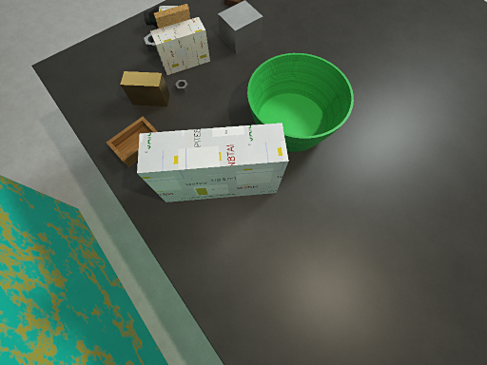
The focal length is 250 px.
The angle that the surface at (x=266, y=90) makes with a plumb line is 16°.
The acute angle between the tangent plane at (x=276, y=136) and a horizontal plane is 0°.
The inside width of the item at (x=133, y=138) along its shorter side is 0.05 m.
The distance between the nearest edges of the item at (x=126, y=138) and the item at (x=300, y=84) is 0.19 m.
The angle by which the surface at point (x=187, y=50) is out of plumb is 0°.
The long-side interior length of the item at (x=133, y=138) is 0.08 m.
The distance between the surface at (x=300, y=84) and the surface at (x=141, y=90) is 0.35 m.
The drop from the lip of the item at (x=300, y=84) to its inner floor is 0.09 m.
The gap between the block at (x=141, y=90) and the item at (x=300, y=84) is 0.19 m.
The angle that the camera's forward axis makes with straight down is 21°.
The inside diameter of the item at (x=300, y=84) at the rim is 0.19 m.
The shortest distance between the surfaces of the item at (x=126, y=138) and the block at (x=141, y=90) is 0.05 m.
